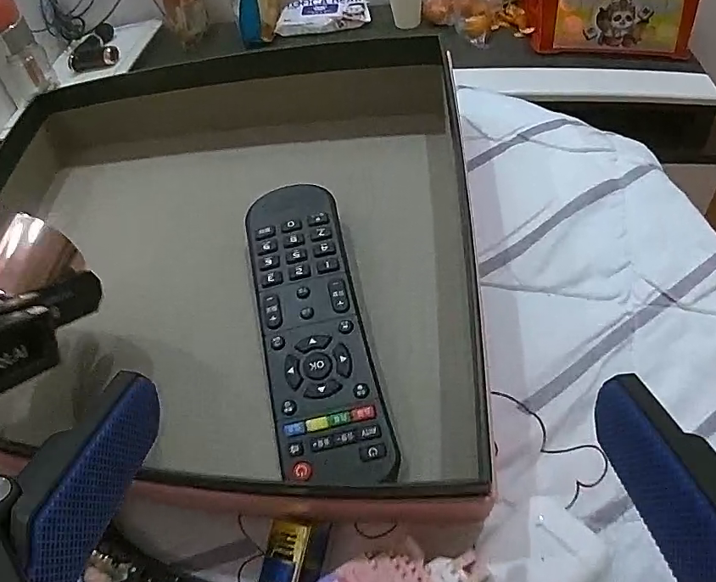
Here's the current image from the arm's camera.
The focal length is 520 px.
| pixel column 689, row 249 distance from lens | 8.8 inches |
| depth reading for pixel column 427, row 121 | 11.5 inches |
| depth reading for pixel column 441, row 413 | 8.0 inches |
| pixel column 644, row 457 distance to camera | 3.4 inches |
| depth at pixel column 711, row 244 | 8.8 inches |
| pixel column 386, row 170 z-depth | 11.1 inches |
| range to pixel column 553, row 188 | 10.1 inches |
